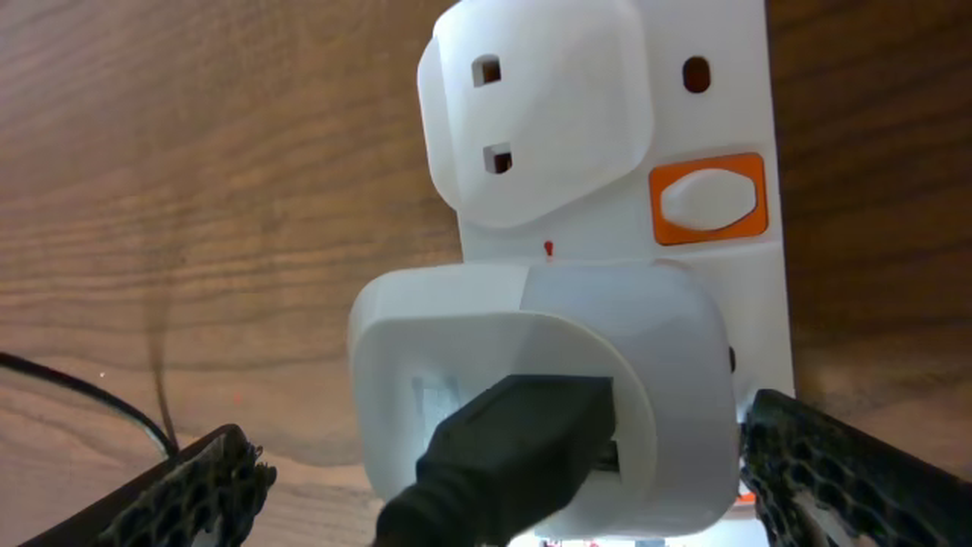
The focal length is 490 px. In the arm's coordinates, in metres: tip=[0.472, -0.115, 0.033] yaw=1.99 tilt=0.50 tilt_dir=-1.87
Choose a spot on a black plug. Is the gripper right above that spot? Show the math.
Black plug: pixel (504, 465)
Going straight down, the gripper lands at: (544, 381)
Error right in the picture ≈ 0.020 m, after correcting for the viewing angle (in raw pixels, the point is left of the landing spot)
Error up in the picture ≈ 0.021 m, after correcting for the viewing angle (in raw pixels, the point is below the landing spot)
Picture right, in the arm's axes = (cos(yaw), sin(yaw)) = (cos(1.99), sin(1.99)) = (-0.407, 0.913)
Picture up, in the arm's axes = (-sin(yaw), cos(yaw)) = (-0.913, -0.407)
Move = error right × picture right + error up × picture up = 0.020 × (-0.407, 0.913) + 0.021 × (-0.913, -0.407) = (-0.027, 0.010) m
New position = tip + move = (0.472, -0.115) + (-0.027, 0.010) = (0.445, -0.105) m
Length of the move = √((-0.027)² + 0.010²) = 0.029 m
Lined up (within 0.02 m)? 0.029 ≥ 0.02, so no
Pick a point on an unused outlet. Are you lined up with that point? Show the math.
Unused outlet: pixel (497, 157)
Going straight down, the gripper lands at: (544, 381)
Error right in the picture ≈ -0.004 m
Error up in the picture ≈ 0.058 m
Picture right, in the arm's axes = (cos(yaw), sin(yaw)) = (cos(1.99), sin(1.99)) = (-0.407, 0.913)
Picture up, in the arm's axes = (-sin(yaw), cos(yaw)) = (-0.913, -0.407)
Move = error right × picture right + error up × picture up = -0.004 × (-0.407, 0.913) + 0.058 × (-0.913, -0.407) = (-0.051, -0.027) m
New position = tip + move = (0.472, -0.115) + (-0.051, -0.027) = (0.421, -0.142) m
Length of the move = √((-0.051)² + (-0.027)²) = 0.058 m
Lined up (within 0.02 m)? 0.058 ≥ 0.02, so no
